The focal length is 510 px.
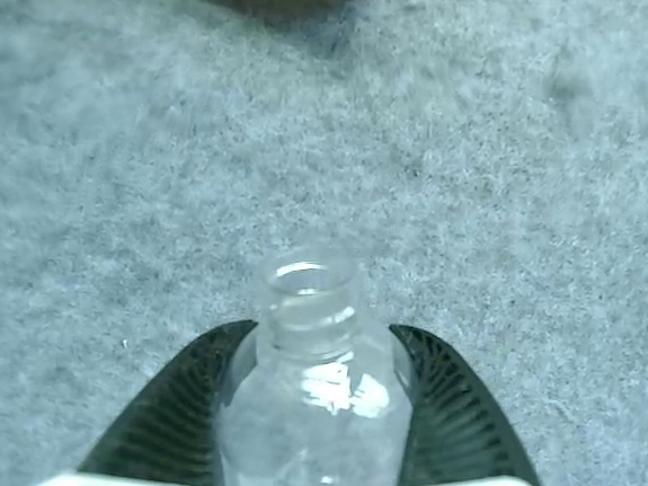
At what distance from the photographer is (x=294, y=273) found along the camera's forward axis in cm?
17.4

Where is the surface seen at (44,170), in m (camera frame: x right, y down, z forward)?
(-0.087, -0.022, 0.162)

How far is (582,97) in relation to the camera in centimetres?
18.7

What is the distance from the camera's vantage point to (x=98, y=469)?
0.246 feet

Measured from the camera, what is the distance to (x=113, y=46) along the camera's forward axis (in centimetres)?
16.2

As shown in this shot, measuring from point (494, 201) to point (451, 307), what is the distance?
4.2cm

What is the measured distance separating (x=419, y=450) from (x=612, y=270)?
0.15m

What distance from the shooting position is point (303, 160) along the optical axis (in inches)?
6.81

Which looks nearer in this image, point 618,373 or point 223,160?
point 223,160

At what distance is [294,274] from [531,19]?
12.5cm

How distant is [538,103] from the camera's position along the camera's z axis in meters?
0.18

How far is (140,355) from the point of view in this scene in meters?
0.17

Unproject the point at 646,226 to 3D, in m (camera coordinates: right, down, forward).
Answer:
(0.126, -0.007, 0.195)

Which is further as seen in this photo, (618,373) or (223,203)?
(618,373)

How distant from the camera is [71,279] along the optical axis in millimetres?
165

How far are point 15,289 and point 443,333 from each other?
0.471 feet

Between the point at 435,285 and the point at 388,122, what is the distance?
0.200 feet

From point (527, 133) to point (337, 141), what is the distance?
7.1cm

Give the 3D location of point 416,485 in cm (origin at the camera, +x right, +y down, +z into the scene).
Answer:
(1.4, 3.6, 7.5)

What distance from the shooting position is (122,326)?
6.64 inches

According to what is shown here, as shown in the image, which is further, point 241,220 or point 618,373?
point 618,373
